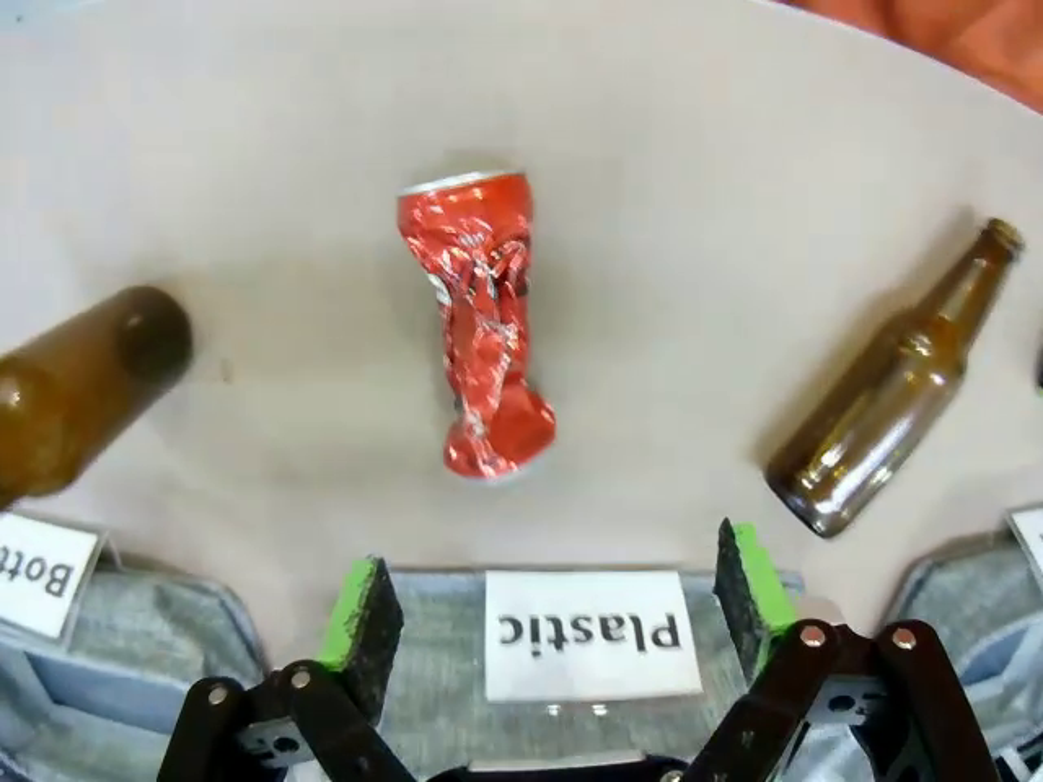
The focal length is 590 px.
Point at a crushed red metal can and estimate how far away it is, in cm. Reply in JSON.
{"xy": [465, 224], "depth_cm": 19.5}
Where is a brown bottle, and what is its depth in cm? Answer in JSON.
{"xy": [844, 452], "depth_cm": 25.0}
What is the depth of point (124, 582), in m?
0.277
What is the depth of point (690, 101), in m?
0.226
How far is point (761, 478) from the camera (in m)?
0.302
